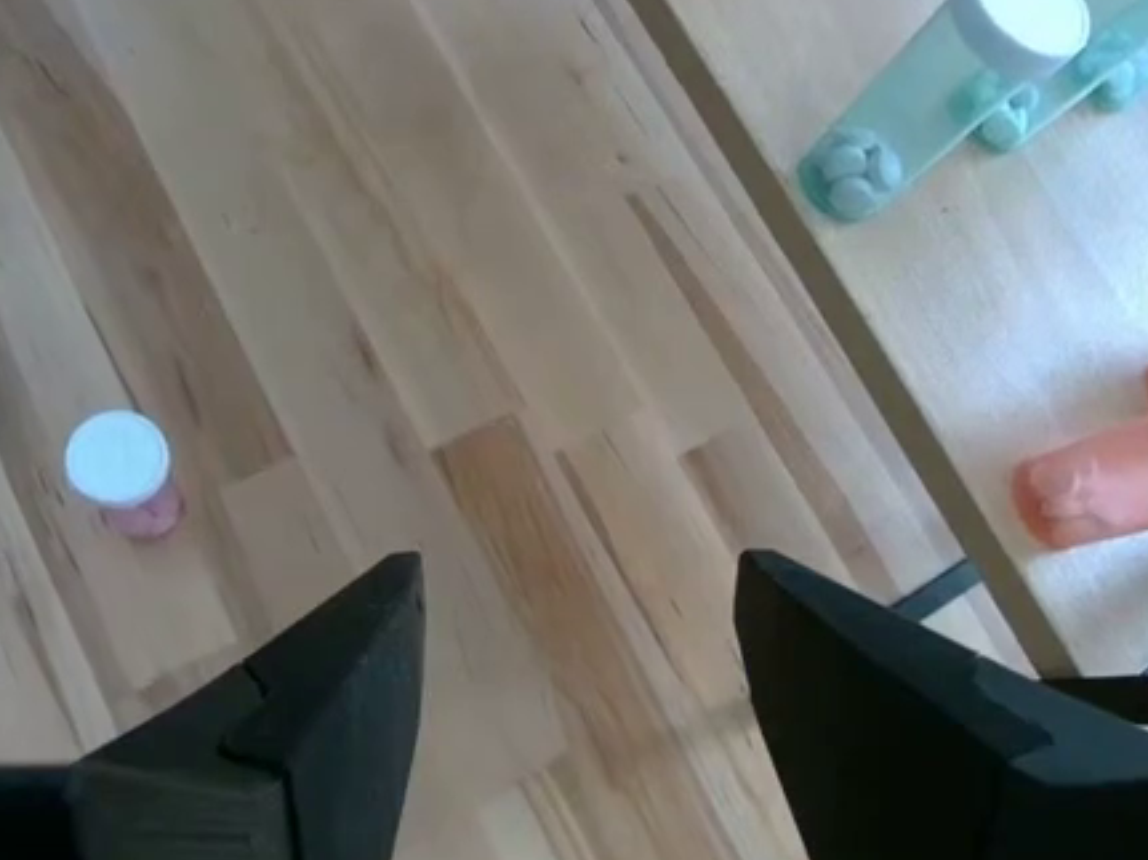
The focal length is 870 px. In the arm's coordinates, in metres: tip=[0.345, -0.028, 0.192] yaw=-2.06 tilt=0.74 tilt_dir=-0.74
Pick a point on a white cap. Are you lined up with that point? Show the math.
White cap: pixel (118, 448)
Spot straight below the gripper: (416, 692)
Gap right in the image ≈ -0.092 m
Gap up in the image ≈ 0.058 m
Image right, in the arm's axes = (cos(yaw), sin(yaw)) = (cos(-2.06), sin(-2.06)) = (-0.470, -0.883)
Image up, in the arm's axes = (-sin(yaw), cos(yaw)) = (0.883, -0.470)
Move = gap right × image right + gap up × image up = -0.092 × (-0.470, -0.883) + 0.058 × (0.883, -0.470) = (0.094, 0.054) m
New position = tip + move = (0.345, -0.028) + (0.094, 0.054) = (0.439, 0.026) m
Distance to move = √(0.094² + 0.054²) = 0.108 m
Lined up (within 0.02 m)? 0.108 ≥ 0.02, so no
